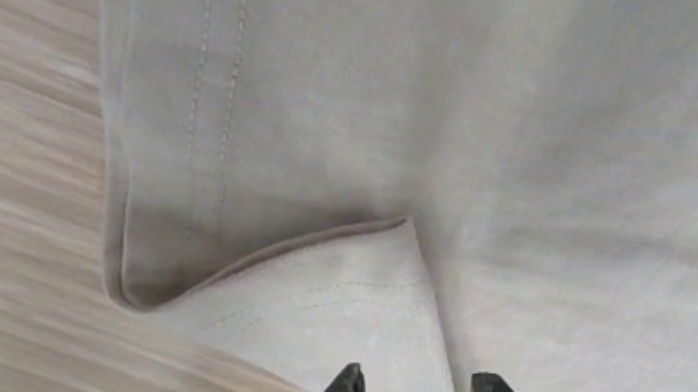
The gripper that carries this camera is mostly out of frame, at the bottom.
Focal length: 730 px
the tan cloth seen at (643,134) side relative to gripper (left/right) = right
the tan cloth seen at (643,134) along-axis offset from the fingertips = 36 mm
